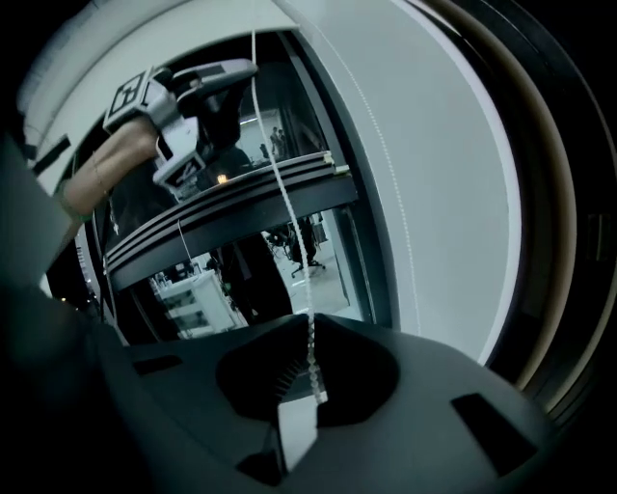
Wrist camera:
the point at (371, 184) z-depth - 30.2 cm.
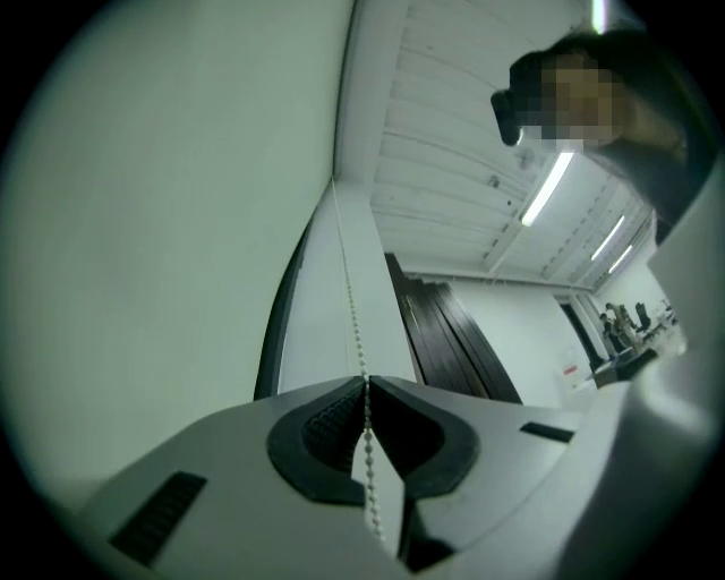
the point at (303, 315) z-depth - 35.6 cm.
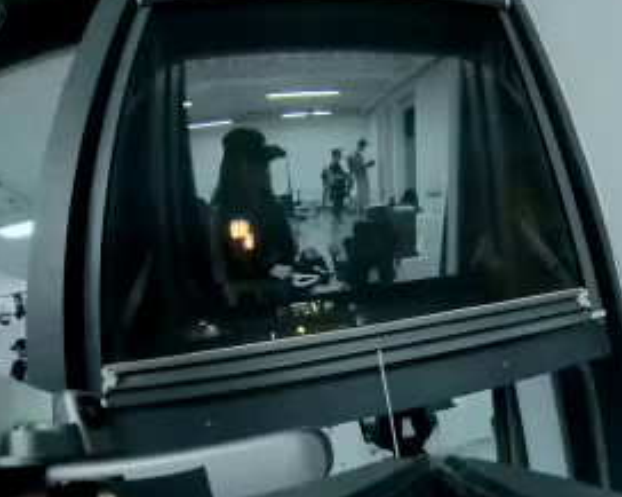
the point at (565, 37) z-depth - 54.2 cm.
